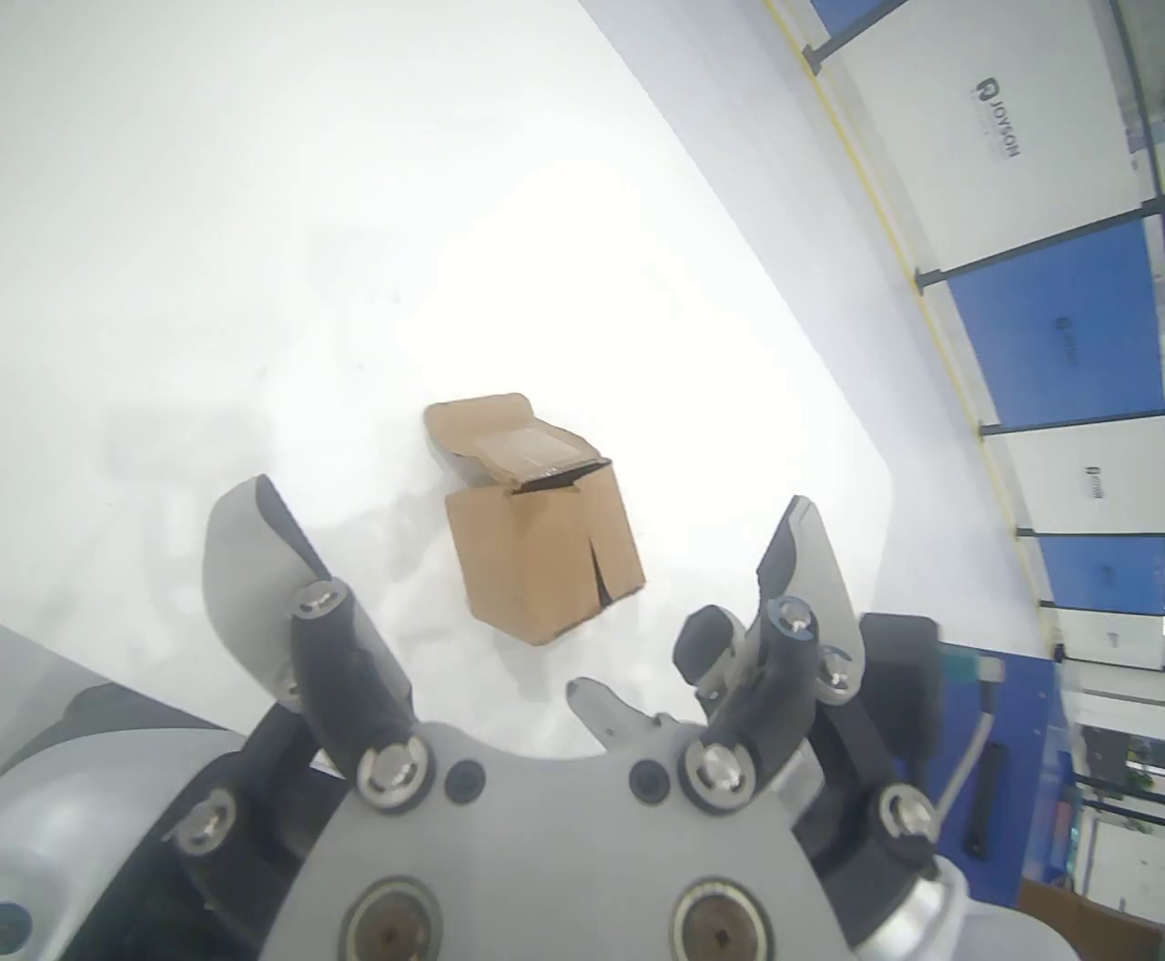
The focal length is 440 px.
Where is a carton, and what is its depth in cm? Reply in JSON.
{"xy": [541, 554], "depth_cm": 22.1}
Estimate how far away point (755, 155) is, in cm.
175.0
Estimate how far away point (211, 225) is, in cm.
22.1
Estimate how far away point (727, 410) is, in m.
0.454
